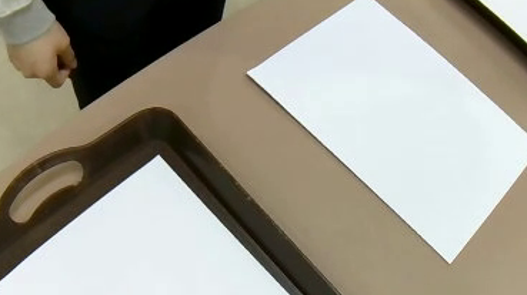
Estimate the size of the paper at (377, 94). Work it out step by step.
True size ≈ 29.3 cm
Endpoints: (310, 31), (495, 205)
Apparent size = √((495 - 310)² + (205 - 31)²) = 254 px
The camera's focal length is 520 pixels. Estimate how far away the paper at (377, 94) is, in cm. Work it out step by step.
Depth = focal length × true size / apparent size = 520 × 29.3 / 254 = 60.0 cm
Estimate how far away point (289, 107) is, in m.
0.539
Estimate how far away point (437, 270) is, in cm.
50.7
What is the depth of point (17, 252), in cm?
42.6
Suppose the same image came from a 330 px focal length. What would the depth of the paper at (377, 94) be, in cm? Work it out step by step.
Depth = focal length × true size / apparent size = 330 × 29.3 / 254 = 38.1 cm
